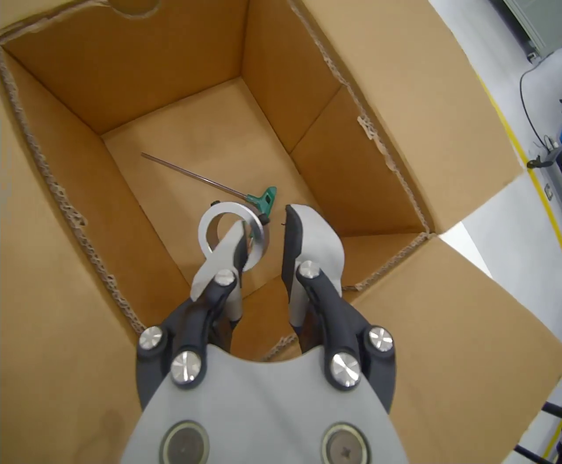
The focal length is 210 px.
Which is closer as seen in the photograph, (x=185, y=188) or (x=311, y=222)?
(x=311, y=222)

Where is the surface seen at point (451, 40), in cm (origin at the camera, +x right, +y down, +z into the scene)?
(16.8, -17.4, 17.6)

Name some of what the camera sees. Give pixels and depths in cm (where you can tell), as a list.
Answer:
- brown corrugated cardboard box [175, 66]: 23.4 cm
- flat silver metal ring [228, 207]
- green T-shaped handle [198, 177]: 28.2 cm

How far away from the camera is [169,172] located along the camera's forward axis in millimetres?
276

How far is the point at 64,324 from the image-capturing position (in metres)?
0.110

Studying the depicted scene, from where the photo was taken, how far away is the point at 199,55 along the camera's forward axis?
239 millimetres

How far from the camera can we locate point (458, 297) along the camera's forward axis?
0.473ft

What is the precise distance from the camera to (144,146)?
271 mm

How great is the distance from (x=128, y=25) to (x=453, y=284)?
13.58 inches

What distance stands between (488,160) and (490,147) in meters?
0.013

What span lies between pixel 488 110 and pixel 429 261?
0.523 ft

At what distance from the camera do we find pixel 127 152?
0.874ft

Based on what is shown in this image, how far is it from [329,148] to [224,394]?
0.233 meters

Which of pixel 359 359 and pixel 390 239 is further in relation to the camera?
pixel 390 239

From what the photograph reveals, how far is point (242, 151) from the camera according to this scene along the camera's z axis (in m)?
0.300

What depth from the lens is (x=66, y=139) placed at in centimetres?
17.0

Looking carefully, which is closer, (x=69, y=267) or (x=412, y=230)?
(x=69, y=267)

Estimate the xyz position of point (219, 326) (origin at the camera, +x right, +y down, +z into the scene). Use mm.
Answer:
(-21, 38, 77)
